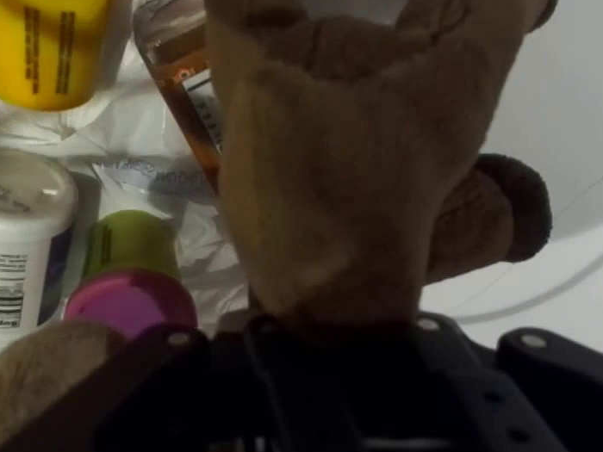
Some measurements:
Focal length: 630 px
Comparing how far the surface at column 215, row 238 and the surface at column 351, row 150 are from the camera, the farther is the surface at column 215, row 238.
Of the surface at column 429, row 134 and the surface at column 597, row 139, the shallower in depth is the surface at column 429, row 134.
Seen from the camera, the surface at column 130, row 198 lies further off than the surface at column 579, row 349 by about 5 inches.
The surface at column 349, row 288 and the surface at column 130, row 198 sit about 6 inches from each other.
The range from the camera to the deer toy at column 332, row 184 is 5 inches.
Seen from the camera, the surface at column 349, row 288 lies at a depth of 5 inches.
